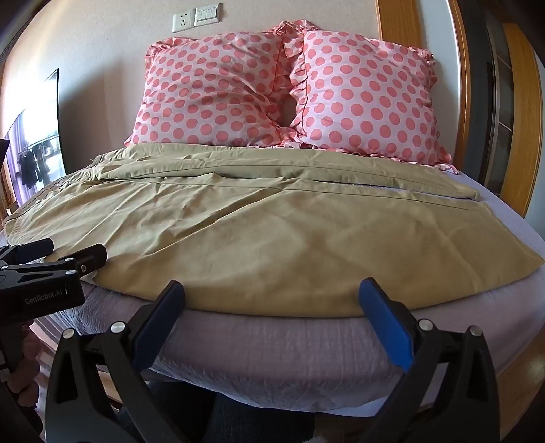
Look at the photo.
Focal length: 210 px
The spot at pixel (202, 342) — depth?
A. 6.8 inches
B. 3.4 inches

B

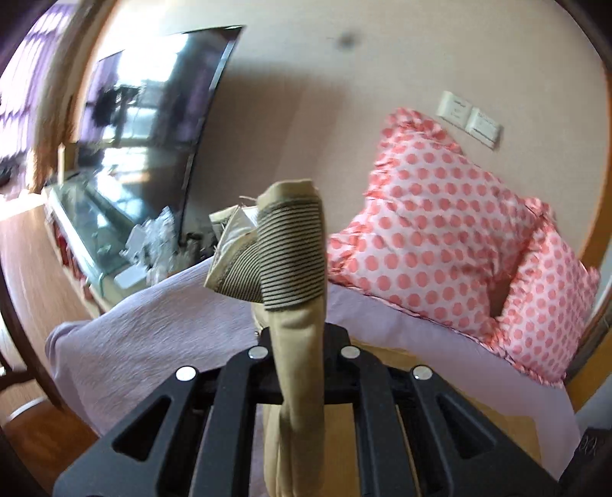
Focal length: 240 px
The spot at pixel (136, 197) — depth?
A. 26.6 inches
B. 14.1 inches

A

